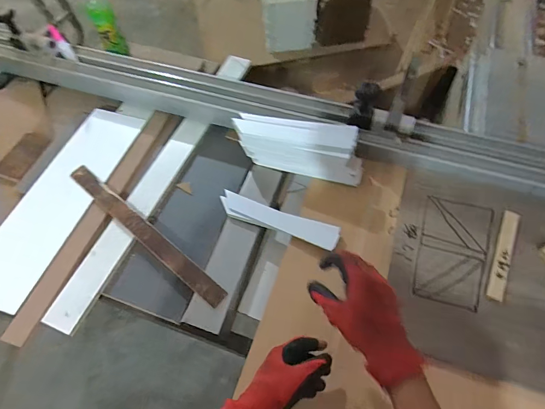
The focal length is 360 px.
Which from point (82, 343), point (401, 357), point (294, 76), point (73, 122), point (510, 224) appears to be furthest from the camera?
point (294, 76)

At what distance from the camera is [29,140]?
0.846 meters

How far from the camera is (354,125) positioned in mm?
703

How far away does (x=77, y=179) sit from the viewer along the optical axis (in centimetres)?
77.2

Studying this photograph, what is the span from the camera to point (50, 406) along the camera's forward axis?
1.258 metres

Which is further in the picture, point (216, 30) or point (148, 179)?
point (216, 30)

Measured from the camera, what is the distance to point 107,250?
0.705 metres

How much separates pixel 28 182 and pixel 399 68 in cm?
200.2

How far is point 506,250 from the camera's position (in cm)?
62.0

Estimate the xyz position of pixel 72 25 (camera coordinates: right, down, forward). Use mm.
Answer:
(-520, -465, 926)

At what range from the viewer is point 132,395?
141.3 cm

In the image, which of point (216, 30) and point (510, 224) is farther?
point (216, 30)

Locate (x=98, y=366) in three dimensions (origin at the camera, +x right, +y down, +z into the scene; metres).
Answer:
(-0.648, 0.605, 1.329)

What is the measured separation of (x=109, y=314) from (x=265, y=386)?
3.703ft

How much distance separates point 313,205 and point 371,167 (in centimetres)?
14.5

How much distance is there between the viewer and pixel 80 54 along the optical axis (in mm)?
886

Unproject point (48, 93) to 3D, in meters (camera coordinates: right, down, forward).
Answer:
(-0.605, -0.300, 0.962)

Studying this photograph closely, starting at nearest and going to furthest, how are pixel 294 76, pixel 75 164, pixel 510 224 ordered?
pixel 510 224
pixel 75 164
pixel 294 76

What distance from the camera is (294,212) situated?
714 mm

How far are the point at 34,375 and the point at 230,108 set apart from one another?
1.229 metres

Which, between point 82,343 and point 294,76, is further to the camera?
point 294,76

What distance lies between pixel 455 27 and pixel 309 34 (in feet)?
3.132

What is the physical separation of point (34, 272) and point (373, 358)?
630mm
